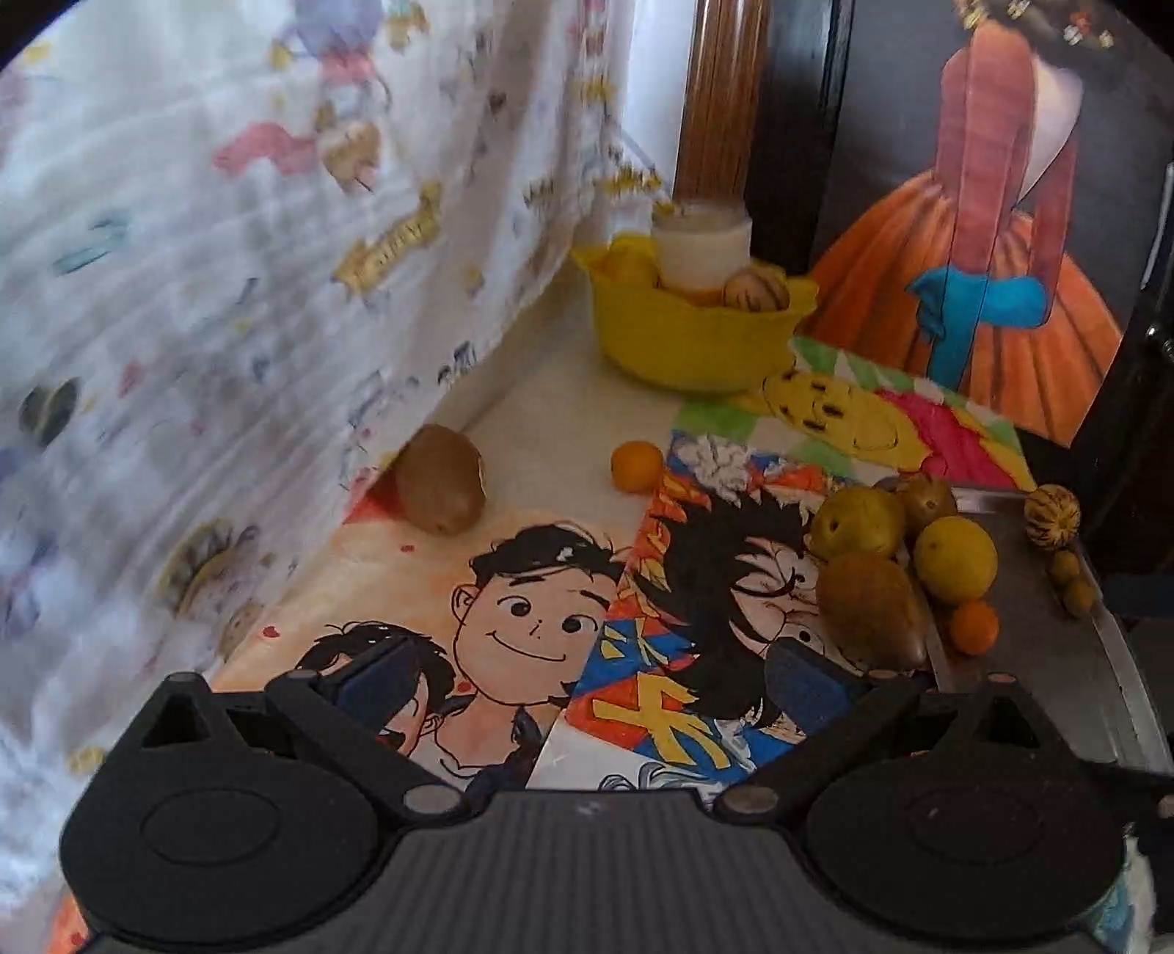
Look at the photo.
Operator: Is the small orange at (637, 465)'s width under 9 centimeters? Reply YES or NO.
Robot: YES.
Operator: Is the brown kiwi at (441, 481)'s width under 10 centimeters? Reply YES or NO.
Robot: YES.
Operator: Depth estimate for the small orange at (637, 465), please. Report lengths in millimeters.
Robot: Depth: 342 millimeters.
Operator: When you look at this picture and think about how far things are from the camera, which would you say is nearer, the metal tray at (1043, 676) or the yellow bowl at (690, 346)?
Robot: Going with the metal tray.
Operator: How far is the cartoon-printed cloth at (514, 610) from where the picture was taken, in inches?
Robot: Its depth is about 10.8 inches.
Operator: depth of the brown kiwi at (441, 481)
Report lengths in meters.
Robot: Close to 0.284 meters.
